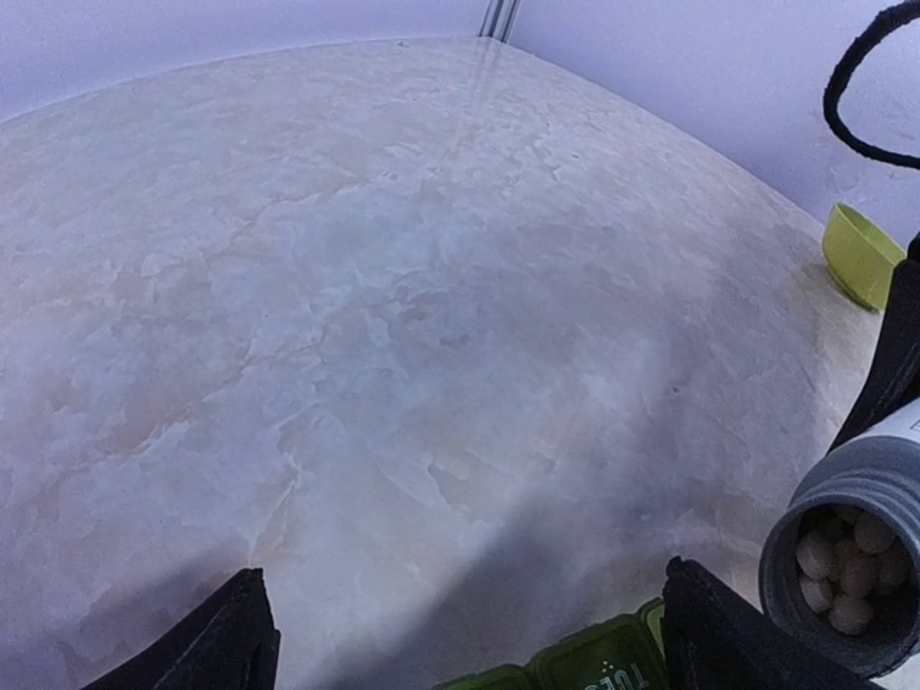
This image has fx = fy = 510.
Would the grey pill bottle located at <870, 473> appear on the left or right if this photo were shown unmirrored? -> right
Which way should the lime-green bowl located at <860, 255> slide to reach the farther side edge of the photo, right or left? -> left
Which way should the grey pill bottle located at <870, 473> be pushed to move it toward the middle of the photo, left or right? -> left
